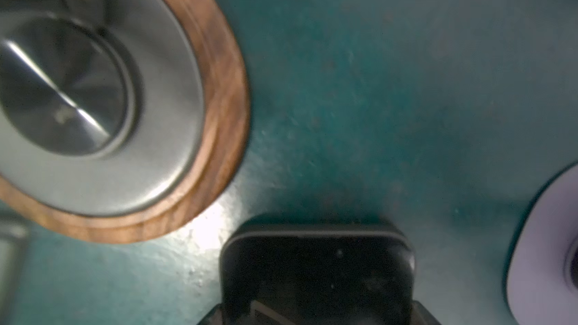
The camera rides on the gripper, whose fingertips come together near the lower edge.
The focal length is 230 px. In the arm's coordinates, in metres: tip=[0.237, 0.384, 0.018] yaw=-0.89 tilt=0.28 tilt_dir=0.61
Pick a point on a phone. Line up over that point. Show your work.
Phone: pixel (318, 285)
Spot straight below the gripper: (312, 316)
Offset right in the image: about 0.002 m
Offset up in the image: about 0.017 m
Image right, in the arm's axes = (cos(yaw), sin(yaw)) = (cos(-0.89), sin(-0.89)) = (0.629, -0.777)
Image up, in the arm's axes = (-sin(yaw), cos(yaw)) = (0.777, 0.629)
Move = offset right * image right + offset up * image up = 0.002 * (0.629, -0.777) + 0.017 * (0.777, 0.629) = (0.014, 0.009) m
Goal = tip + move = (0.237, 0.384) + (0.014, 0.009) = (0.251, 0.393) m
Length of the move = sqrt(0.014^2 + 0.009^2) = 0.017 m
Already lined up (within 0.02 m)? 0.017 < 0.02, so yes
